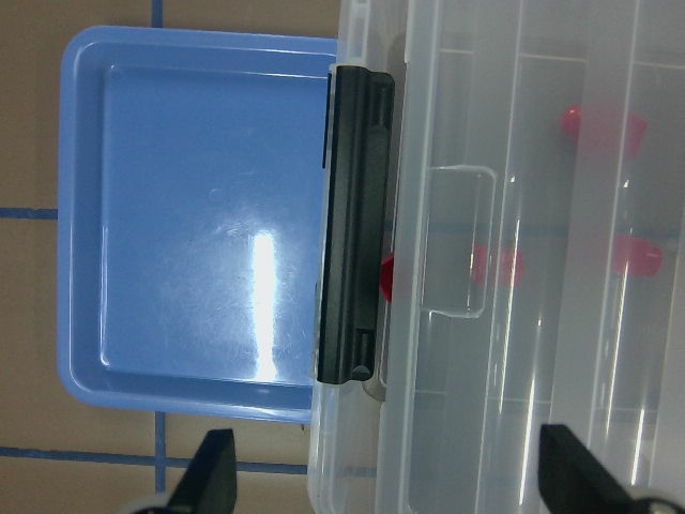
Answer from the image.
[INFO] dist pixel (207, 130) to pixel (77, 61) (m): 0.117
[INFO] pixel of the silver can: no silver can in view
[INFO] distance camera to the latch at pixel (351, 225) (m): 0.275
